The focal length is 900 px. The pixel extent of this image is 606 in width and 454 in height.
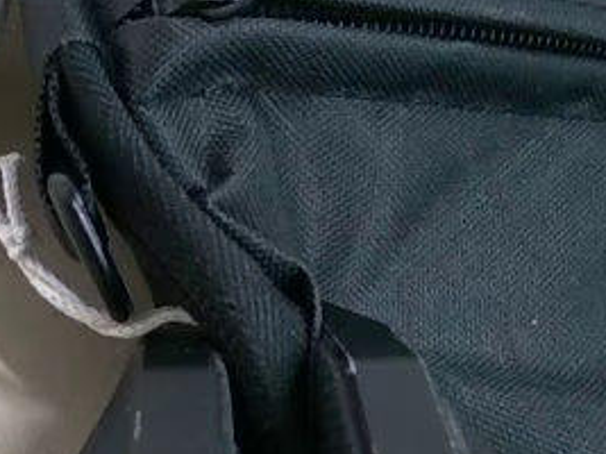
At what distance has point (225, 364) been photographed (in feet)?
0.26

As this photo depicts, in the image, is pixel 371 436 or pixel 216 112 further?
pixel 216 112

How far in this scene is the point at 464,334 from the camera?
10.8cm

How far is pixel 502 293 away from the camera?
11.4 centimetres

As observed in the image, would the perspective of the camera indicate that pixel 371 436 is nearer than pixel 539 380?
Yes

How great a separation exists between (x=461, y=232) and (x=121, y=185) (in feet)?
0.15

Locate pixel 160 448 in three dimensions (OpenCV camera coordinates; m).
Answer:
(-0.011, 0.017, 0.066)

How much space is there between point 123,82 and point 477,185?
49 mm

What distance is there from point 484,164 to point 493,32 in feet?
0.06

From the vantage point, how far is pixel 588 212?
0.420ft

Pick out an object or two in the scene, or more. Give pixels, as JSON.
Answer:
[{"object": "thin white string", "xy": [28, 259]}]

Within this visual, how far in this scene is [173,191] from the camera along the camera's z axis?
3.43 inches

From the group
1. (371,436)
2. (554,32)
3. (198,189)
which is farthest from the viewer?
(554,32)

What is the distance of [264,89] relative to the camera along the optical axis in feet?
0.36

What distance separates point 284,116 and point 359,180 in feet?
0.04

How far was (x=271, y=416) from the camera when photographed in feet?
0.25

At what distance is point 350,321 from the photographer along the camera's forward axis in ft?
0.28

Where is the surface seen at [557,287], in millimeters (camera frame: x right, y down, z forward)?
(32, 8, 119)
